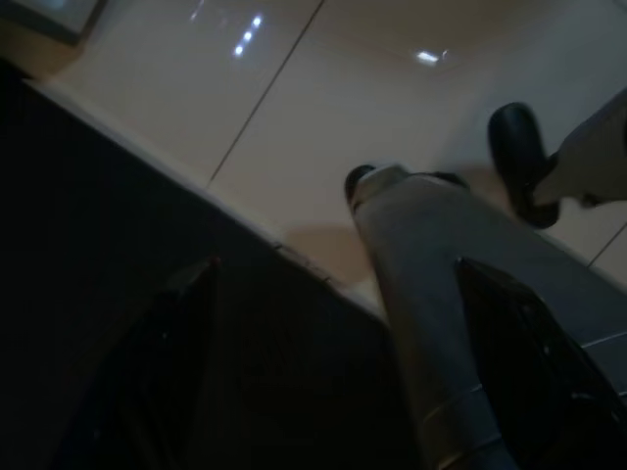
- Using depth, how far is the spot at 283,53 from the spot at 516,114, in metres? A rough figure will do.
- 0.35 m
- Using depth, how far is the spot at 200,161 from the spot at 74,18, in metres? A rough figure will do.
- 0.28 m
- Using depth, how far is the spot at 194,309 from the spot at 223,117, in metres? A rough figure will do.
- 0.57 m
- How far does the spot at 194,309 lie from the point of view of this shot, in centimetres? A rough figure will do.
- 9 cm
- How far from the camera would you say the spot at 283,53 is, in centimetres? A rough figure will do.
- 59 cm
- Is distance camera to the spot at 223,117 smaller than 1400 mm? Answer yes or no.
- yes
